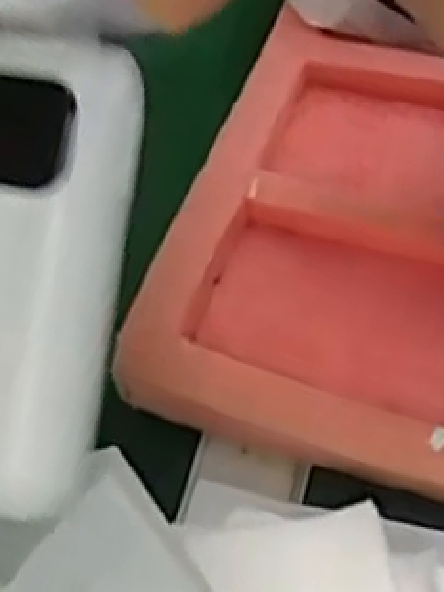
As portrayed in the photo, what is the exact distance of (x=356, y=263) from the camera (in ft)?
1.429

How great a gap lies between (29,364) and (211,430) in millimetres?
191

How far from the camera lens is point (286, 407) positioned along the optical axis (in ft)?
1.280

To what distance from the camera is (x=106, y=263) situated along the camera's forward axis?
0.232 meters

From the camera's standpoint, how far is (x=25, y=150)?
22.4cm

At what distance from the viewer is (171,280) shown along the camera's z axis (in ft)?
1.377

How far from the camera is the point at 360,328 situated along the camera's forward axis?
418 mm

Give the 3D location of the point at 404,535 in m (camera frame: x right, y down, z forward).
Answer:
(0.059, 0.077, 0.368)

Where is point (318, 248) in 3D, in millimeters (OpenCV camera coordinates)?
(38, -19, 440)

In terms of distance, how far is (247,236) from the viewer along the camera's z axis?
44.4 cm

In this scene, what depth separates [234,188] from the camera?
44.0 cm

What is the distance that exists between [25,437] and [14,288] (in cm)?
3.0

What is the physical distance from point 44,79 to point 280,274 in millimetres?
225

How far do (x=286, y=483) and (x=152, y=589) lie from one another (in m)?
0.167

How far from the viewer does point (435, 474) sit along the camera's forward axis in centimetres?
37.6

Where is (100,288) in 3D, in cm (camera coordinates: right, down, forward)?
(-2.5, -0.2, 23.2)

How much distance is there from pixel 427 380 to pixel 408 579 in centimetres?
8.2
